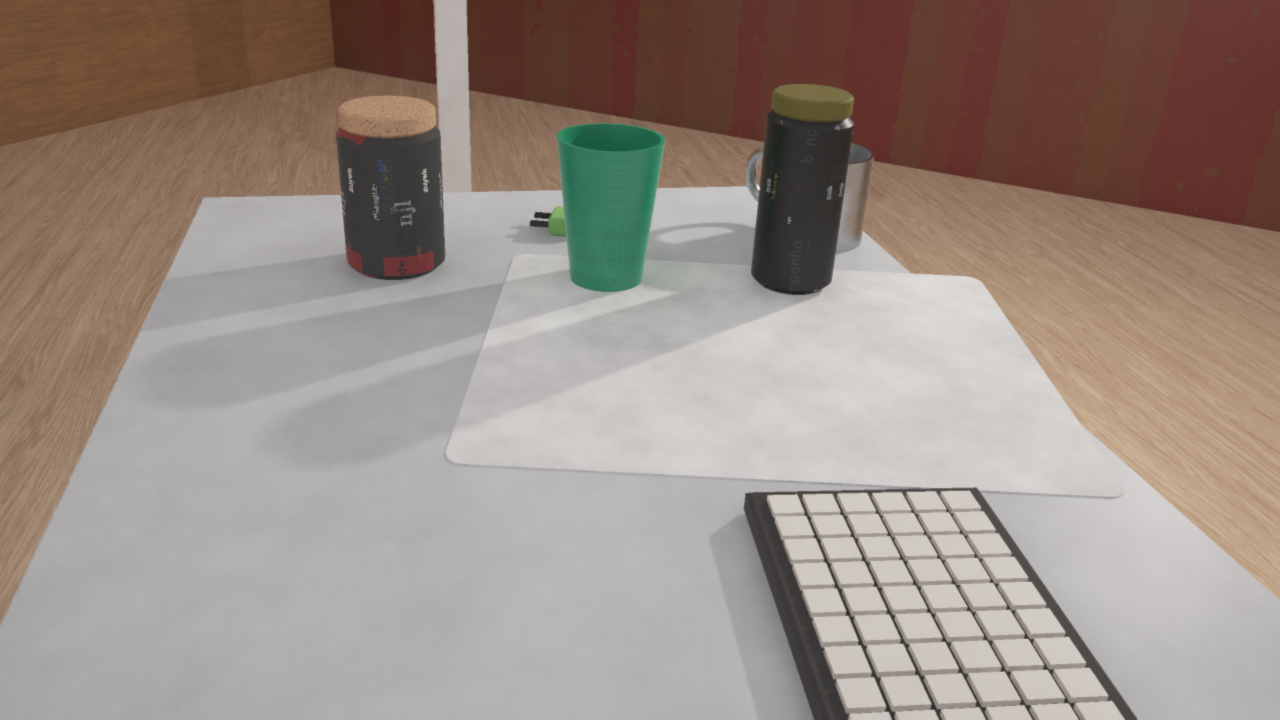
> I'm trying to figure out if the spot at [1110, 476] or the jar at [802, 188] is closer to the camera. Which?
The spot at [1110, 476].
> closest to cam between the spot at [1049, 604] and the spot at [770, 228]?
The spot at [1049, 604].
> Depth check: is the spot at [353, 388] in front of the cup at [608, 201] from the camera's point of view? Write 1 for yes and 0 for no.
1
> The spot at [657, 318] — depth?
78.0 centimetres.
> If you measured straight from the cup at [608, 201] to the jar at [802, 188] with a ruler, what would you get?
14.6 centimetres.
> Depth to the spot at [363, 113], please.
77.2 centimetres.
